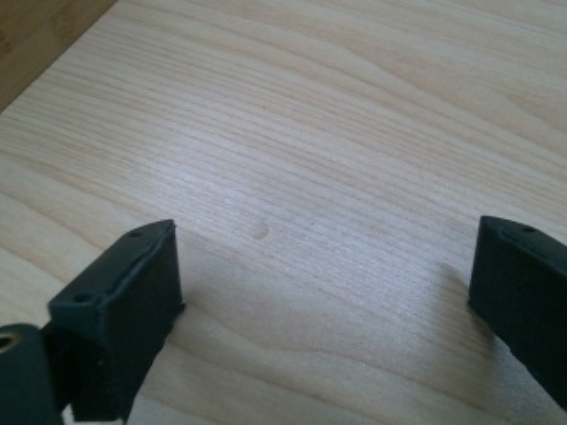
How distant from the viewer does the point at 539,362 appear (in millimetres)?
68

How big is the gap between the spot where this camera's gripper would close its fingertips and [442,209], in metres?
0.036

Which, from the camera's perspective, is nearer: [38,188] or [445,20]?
[38,188]

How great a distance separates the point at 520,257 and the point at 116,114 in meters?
0.128

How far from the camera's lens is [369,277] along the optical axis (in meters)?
0.103

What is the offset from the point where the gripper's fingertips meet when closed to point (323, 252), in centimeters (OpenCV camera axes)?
(-0.1, 0.5, -0.5)

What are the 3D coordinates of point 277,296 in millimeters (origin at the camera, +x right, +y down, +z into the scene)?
(-2, 22, 101)

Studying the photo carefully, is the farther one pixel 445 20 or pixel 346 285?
pixel 445 20

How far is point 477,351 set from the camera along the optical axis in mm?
93

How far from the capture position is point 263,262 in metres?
0.106

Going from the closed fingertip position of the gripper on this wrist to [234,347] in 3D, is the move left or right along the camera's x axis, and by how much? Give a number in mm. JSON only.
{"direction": "left", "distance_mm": 24}

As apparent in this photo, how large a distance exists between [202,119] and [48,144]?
0.051 meters

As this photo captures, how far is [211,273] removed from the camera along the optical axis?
0.105 meters

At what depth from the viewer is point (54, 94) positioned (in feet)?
0.457

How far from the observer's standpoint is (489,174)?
0.118 m

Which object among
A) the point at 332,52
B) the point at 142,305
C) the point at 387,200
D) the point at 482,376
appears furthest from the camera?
the point at 332,52

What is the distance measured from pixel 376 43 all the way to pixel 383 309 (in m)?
0.105

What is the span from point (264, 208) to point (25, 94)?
0.099 metres

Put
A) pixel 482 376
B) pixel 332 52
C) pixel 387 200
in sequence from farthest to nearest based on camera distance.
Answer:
pixel 332 52 > pixel 387 200 > pixel 482 376

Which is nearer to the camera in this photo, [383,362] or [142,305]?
[142,305]

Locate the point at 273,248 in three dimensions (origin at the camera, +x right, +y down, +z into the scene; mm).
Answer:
(-3, 10, 108)

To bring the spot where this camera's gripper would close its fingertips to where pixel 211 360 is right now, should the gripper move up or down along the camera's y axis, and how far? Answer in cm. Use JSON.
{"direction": "down", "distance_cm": 2.9}

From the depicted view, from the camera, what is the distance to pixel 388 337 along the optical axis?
0.311 feet

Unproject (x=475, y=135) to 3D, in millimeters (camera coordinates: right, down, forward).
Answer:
(64, -26, 126)

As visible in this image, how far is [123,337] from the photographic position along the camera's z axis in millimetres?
62

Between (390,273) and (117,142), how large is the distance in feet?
0.313

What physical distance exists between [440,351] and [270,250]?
5.0 centimetres
